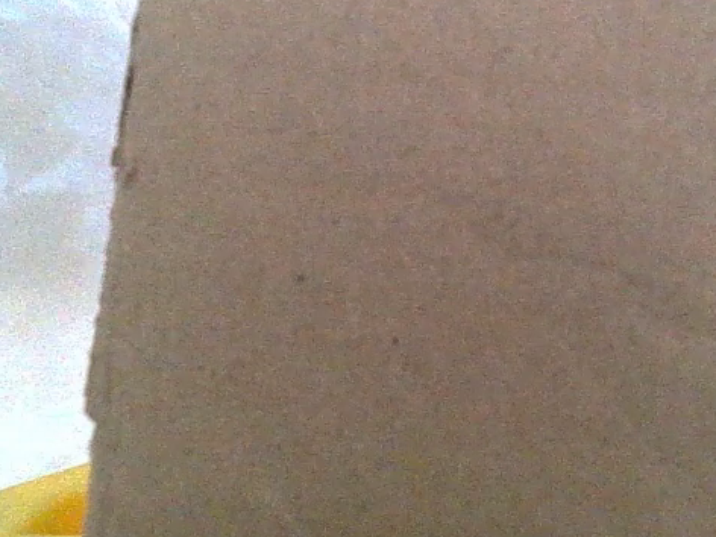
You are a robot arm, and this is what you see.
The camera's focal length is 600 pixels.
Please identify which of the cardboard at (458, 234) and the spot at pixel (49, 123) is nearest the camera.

The cardboard at (458, 234).

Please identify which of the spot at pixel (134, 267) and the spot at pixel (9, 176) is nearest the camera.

The spot at pixel (134, 267).

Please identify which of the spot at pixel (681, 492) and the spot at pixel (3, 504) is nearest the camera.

The spot at pixel (681, 492).

